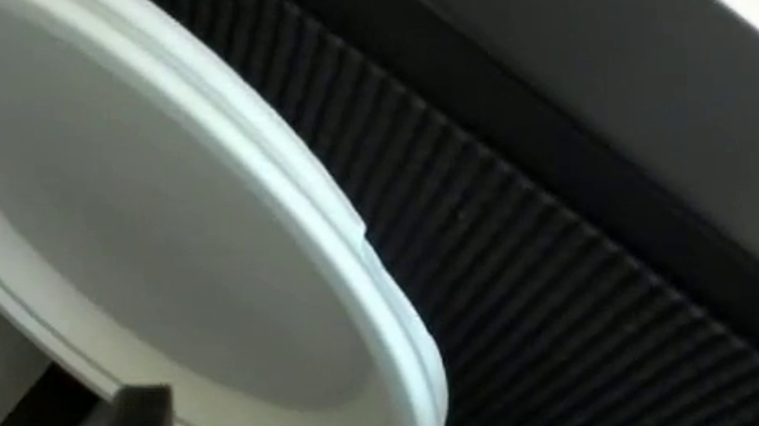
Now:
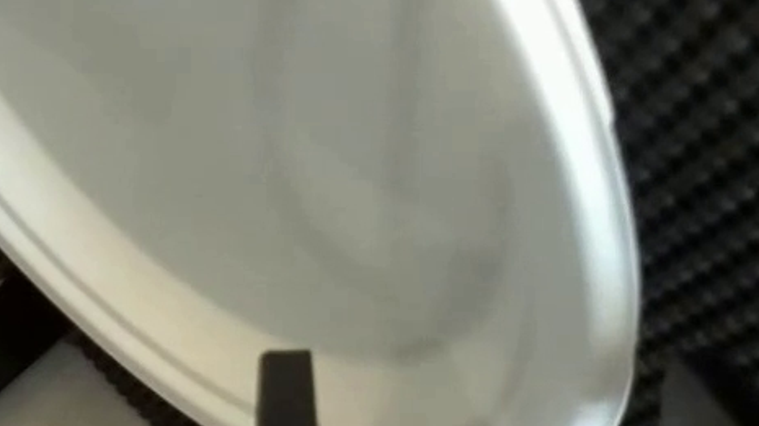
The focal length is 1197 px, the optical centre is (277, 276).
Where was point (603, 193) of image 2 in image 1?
[368, 283]
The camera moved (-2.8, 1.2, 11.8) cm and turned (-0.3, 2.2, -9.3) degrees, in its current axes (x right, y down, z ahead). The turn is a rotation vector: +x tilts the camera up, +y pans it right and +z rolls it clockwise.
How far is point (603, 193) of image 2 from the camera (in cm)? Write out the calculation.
Same point in image 1: (368, 283)
Lens distortion: small
With the camera's turn undone = (368, 283) rotated by (0.3, -2.2, 9.3) degrees = (320, 288)
Shift in x = 320 - 603 = -283 px
Pixels from centre = 320 - 277 = 43 px
Depth = (focal length · move right - pixels from centre · move ahead) / shift = (1197 · (-2.8) - 43 · 11.8) / (-283) = (-3351.6 - 507.4) / (-283) = -3859 / (-283) = 13.6 cm
